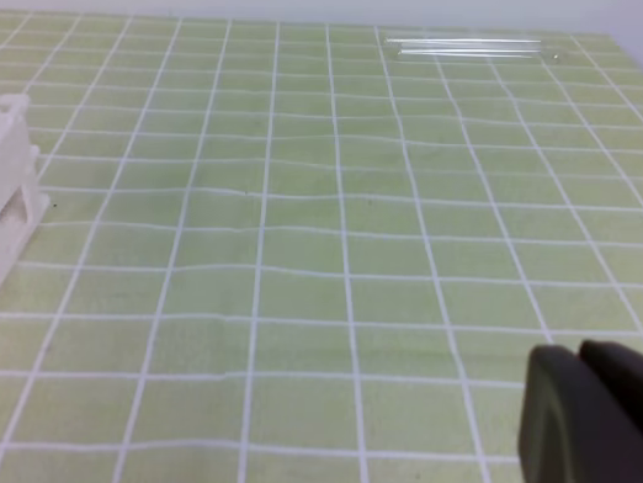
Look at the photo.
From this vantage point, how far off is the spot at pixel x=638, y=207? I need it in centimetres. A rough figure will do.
Its depth is about 47 centimetres.
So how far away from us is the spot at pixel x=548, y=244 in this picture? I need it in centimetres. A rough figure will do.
Its depth is about 43 centimetres.
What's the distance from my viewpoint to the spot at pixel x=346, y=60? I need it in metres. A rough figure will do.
Roughly 0.65 metres from the viewpoint.
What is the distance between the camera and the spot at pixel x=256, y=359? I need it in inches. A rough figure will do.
Somewhere near 13 inches.
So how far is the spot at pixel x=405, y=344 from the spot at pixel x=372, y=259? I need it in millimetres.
Best guess: 69 millimetres.
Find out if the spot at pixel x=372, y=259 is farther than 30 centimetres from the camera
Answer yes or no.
yes
